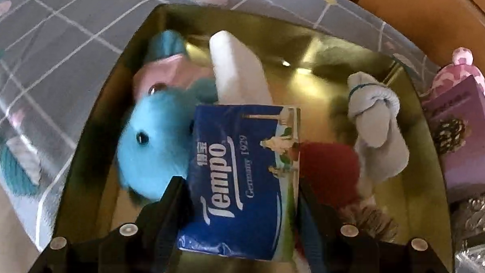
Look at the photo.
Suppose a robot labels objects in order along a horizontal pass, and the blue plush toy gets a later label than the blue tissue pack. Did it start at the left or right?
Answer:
right
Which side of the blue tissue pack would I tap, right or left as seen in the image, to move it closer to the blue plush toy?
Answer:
right
